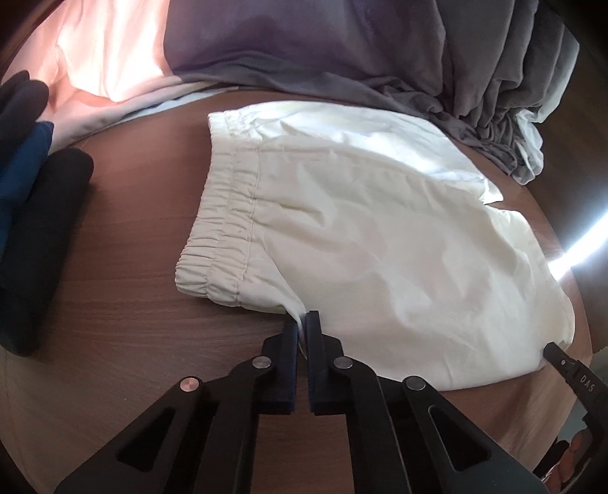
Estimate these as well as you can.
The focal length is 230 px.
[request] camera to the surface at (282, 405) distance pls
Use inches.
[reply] approx. 2.6 in
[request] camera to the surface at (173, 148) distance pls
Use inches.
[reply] approx. 8.2 in
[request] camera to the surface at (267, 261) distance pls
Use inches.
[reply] approx. 5.4 in
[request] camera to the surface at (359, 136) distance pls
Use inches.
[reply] approx. 9.4 in
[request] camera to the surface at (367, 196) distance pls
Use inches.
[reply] approx. 7.1 in
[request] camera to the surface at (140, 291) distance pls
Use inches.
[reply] approx. 5.1 in
